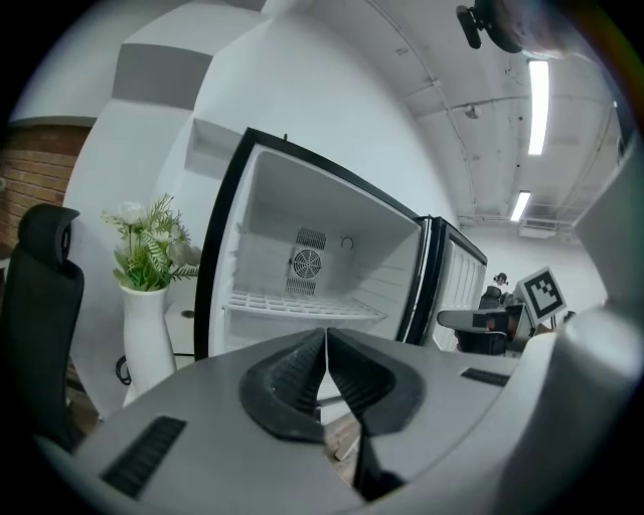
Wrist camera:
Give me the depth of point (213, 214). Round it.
6 inches

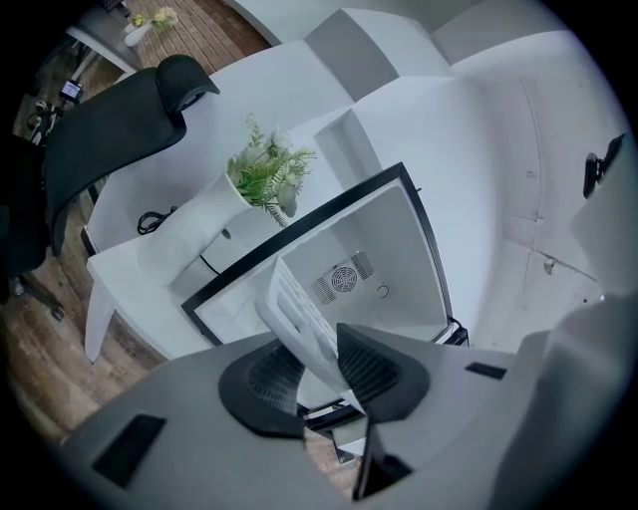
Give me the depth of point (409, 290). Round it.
15 inches

